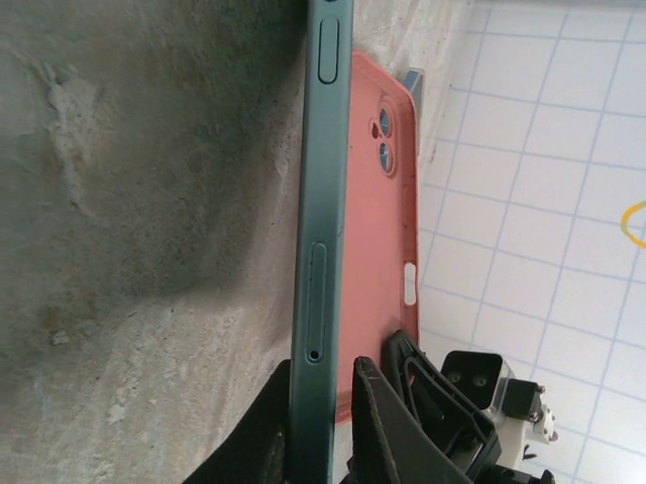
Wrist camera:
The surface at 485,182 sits 57 cm from the camera.
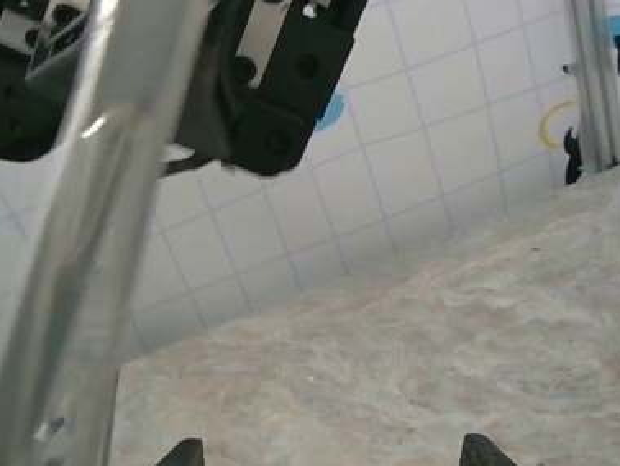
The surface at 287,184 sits 81 cm from the camera.
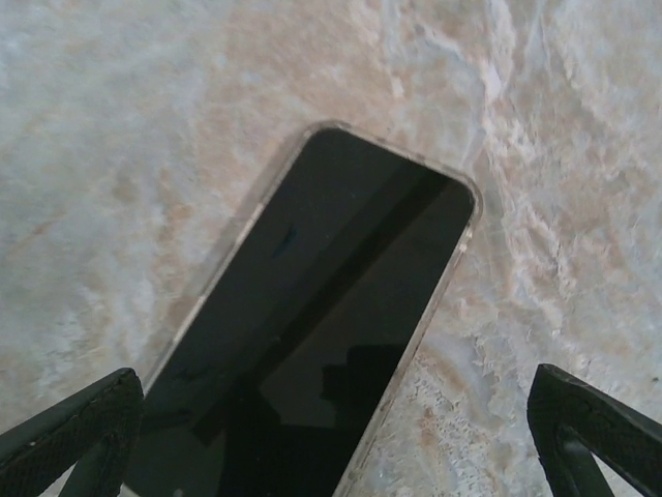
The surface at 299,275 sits 14 cm from the camera.
